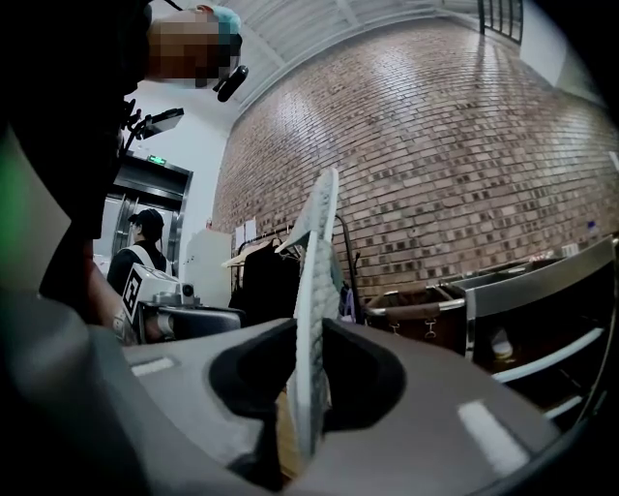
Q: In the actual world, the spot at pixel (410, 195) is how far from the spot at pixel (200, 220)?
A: approx 3021 millimetres
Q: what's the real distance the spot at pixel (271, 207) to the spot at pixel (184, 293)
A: Roughly 1387 millimetres in a straight line.
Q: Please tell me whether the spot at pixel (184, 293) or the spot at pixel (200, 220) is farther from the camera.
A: That would be the spot at pixel (200, 220).
